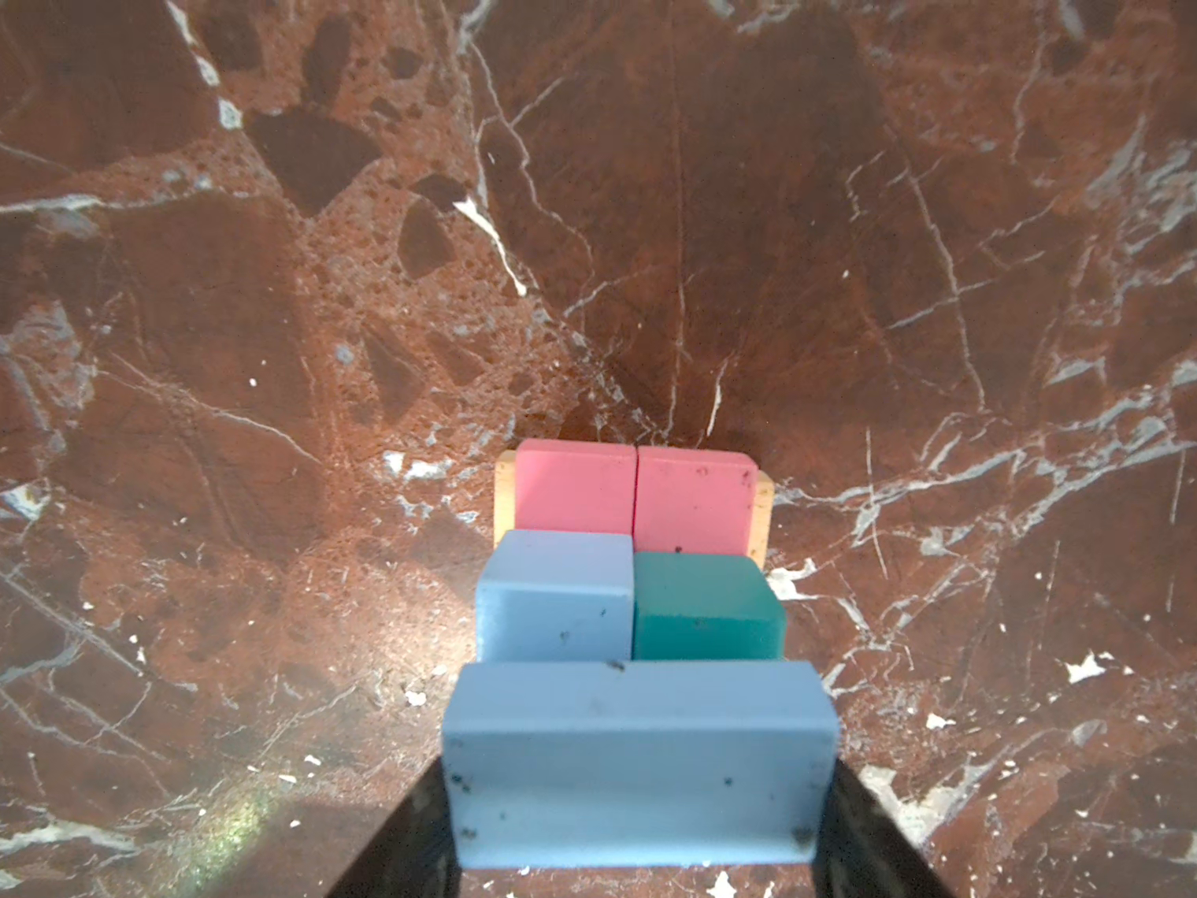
(1) Give me the longest visible dimension of the longer light blue block at <637, 762>. Reply in plain English.
Solution: That's around 2.4 inches.
(2) Tell me how far it is between the longer light blue block at <637, 762> and the teal cube at <710, 612>. Reply in plain English.
Solution: It's about 1.2 inches.
(3) which one is more distant the longer light blue block at <637, 762> or the teal cube at <710, 612>
Reply in plain English.
Solution: Farther: the teal cube
